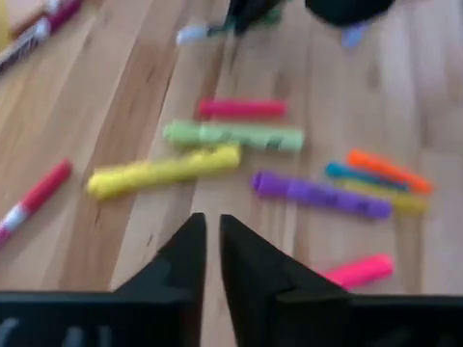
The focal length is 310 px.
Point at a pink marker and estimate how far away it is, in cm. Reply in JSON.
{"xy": [370, 269], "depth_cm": 23.7}
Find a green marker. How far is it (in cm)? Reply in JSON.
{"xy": [185, 133], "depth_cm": 25.6}
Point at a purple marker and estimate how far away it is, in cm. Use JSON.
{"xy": [274, 186], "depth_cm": 25.2}
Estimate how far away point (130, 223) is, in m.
0.23
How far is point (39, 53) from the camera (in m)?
0.28
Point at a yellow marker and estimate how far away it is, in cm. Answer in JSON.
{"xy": [113, 181], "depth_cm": 22.9}
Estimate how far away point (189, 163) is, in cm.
24.3
